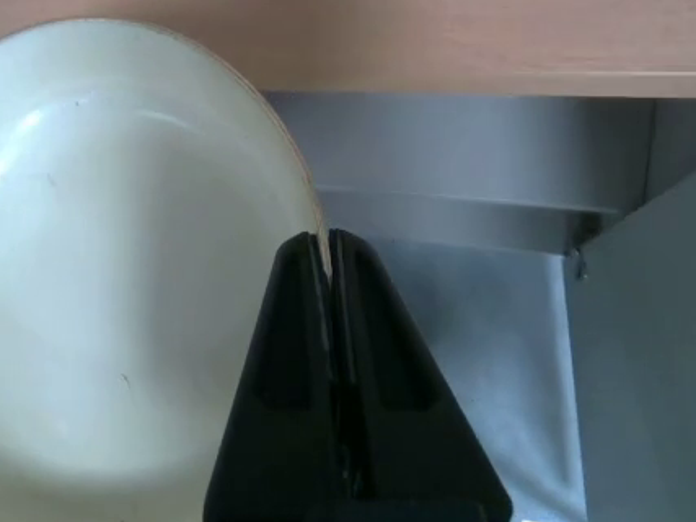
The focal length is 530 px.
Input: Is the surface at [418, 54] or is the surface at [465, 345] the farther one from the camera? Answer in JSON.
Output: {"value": "surface at [465, 345]"}
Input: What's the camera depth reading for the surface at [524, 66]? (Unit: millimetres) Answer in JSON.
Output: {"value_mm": 198}
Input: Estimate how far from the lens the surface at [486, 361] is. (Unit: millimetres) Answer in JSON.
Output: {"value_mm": 951}
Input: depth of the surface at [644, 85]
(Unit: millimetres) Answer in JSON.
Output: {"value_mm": 196}
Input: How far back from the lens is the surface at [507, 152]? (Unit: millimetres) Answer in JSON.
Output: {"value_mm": 547}
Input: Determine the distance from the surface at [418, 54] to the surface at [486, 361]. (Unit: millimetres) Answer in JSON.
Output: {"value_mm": 816}
